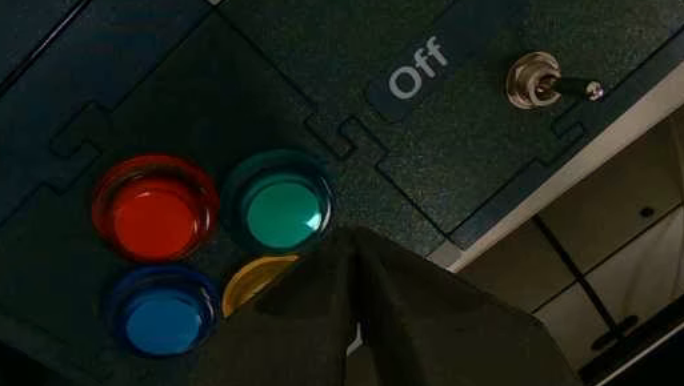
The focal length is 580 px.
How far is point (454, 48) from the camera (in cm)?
15.5

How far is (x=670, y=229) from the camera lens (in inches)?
16.69

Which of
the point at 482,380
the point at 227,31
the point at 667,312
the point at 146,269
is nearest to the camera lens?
the point at 482,380

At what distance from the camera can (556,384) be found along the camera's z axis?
3.00 inches

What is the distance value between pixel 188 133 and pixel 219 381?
0.288 ft

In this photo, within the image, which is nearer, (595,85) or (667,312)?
(595,85)

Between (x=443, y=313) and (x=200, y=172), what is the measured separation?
0.269 ft

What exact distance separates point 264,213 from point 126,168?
0.123 ft

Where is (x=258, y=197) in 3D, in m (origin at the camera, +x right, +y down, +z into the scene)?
(-0.022, 0.001, 0.152)

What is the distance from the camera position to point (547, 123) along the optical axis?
0.573 feet

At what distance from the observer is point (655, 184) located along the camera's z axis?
1.419 feet

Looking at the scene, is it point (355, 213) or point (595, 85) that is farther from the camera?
point (355, 213)

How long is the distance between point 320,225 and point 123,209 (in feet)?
0.172

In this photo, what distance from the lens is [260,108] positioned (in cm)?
14.9

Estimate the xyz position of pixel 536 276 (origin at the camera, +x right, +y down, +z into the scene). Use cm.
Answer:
(14.0, 5.9, 42.9)

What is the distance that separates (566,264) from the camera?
16.82 inches

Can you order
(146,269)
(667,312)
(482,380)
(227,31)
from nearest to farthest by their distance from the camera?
(482,380)
(227,31)
(146,269)
(667,312)

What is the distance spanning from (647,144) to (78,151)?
0.426 metres

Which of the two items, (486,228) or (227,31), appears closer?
(227,31)

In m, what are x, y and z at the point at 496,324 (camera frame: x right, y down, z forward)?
(0.023, 0.020, 0.091)

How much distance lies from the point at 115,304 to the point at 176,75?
2.69 inches

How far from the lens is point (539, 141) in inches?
6.97

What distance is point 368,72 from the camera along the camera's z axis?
152mm
